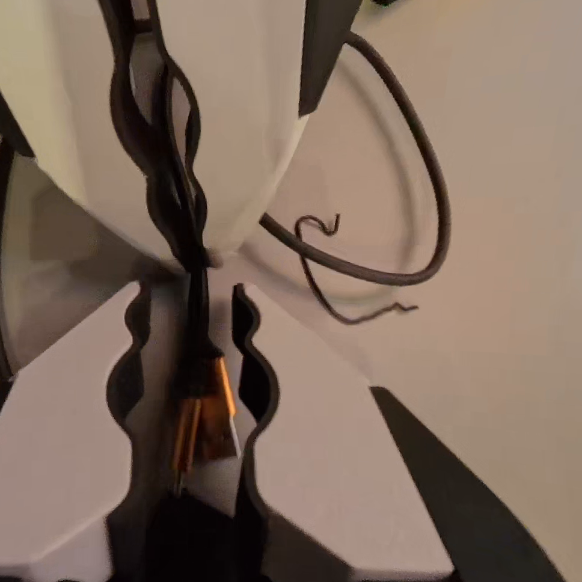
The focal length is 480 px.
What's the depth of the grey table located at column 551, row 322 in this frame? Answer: around 20.4cm
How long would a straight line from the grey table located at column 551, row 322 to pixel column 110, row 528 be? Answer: around 18.6cm
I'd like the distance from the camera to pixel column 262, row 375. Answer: around 10.0cm
